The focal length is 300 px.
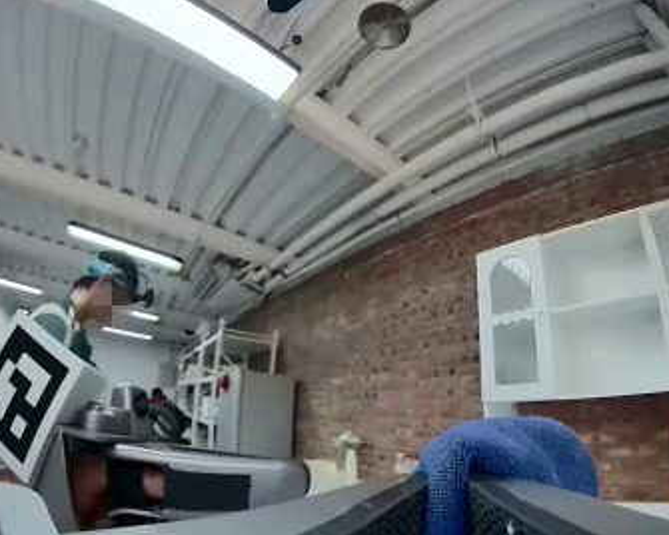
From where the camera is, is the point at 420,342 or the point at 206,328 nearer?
the point at 420,342

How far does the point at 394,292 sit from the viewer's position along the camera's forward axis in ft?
6.82

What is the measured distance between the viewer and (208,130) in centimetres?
218.6

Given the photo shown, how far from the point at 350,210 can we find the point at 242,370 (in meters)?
1.57

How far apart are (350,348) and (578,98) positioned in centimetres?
211.2

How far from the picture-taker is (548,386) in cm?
75.4

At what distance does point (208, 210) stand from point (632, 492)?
367.9 cm

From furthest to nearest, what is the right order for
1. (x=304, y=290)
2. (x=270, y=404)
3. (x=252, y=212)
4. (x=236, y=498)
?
(x=304, y=290), (x=252, y=212), (x=270, y=404), (x=236, y=498)

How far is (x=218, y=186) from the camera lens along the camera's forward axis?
8.991ft

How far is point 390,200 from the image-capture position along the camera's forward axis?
1967mm

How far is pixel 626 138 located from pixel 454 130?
39.44 inches

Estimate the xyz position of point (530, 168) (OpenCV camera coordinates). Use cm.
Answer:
(104.5, -61.2, 145.7)

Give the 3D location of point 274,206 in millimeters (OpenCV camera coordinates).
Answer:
(-549, -551, 2905)

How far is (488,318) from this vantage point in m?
1.06

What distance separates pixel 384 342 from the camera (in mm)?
1996

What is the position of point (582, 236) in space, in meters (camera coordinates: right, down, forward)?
(0.904, -0.160, 0.892)

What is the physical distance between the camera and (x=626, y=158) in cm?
101.1

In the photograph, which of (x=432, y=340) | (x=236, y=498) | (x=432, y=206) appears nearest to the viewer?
(x=236, y=498)

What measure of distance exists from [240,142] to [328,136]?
0.79 metres

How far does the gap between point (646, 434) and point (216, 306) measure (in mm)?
5062

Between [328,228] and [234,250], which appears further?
[234,250]

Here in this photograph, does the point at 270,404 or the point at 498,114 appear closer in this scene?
the point at 498,114

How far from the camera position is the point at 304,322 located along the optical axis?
10.035ft
